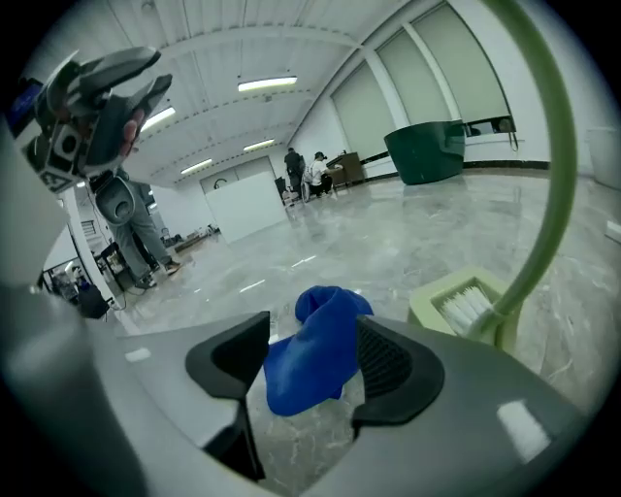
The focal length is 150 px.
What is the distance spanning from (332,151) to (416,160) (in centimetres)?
347.3

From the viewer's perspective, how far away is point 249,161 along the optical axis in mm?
5631

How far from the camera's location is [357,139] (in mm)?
3026

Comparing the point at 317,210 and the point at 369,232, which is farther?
the point at 317,210

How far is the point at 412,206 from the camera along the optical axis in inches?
24.31

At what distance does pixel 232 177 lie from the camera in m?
5.535

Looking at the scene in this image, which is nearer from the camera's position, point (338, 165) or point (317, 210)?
point (317, 210)

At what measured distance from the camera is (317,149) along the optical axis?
441.1 cm

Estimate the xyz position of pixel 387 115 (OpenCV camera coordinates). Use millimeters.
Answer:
(1493, -2467, 2076)

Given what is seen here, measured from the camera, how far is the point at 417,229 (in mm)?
403

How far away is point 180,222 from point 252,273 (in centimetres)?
703.6

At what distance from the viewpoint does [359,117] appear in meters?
2.631

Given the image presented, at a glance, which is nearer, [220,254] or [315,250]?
[315,250]

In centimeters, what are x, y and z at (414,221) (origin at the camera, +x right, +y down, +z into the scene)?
(37.7, -7.7, 45.9)

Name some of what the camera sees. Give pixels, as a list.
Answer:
- blue cloth [320, 364]
- toilet brush [468, 305]

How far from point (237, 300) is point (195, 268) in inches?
32.98

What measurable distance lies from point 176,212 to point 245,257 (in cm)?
688.4

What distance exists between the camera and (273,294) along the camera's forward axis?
1.169 feet
